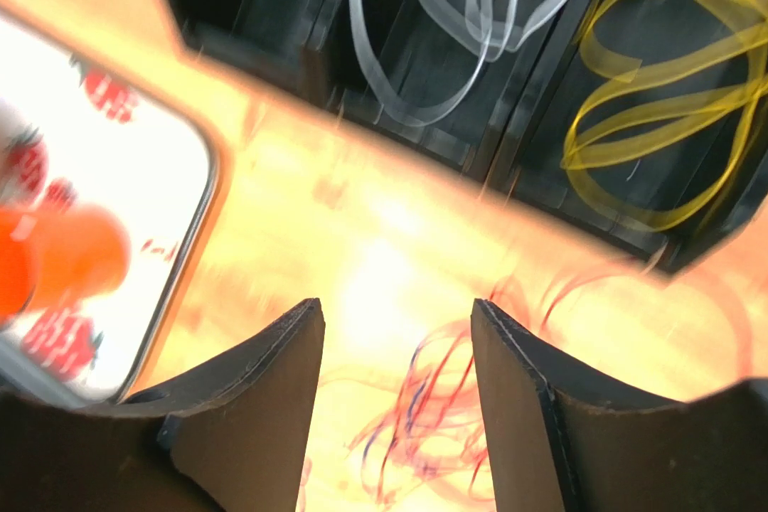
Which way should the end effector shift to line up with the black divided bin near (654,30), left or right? Right, judging by the image.
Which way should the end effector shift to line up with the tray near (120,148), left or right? Left, judging by the image.
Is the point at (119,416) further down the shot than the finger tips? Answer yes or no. Yes.
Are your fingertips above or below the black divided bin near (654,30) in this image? In the image, the fingertips are below the black divided bin near (654,30).
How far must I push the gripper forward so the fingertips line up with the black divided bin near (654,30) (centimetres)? 20cm in the pointing direction.
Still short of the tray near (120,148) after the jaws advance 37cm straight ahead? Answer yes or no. No.
